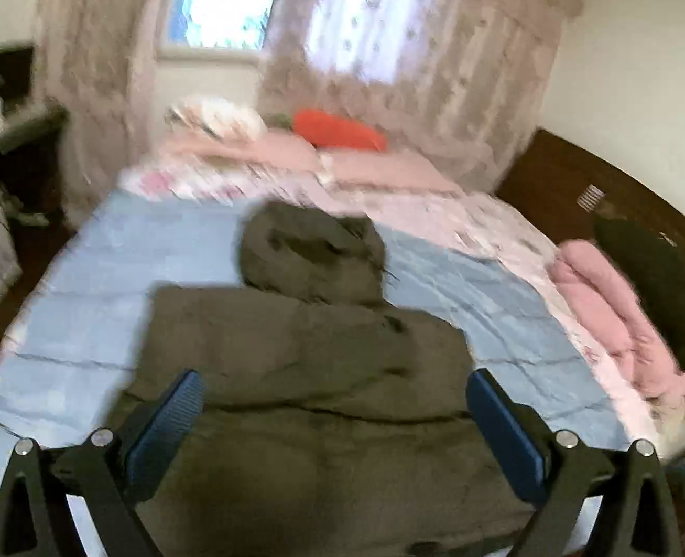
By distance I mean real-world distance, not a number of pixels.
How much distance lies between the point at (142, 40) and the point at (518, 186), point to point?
From the point at (142, 40) to the point at (518, 186) it is 7.5 ft.

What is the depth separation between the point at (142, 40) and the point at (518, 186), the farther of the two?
Depth-wise, the point at (518, 186) exceeds the point at (142, 40) by 2.6 ft.

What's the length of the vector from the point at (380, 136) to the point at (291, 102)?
The straight-line distance between the point at (380, 136) and the point at (291, 102) is 1.6 ft.

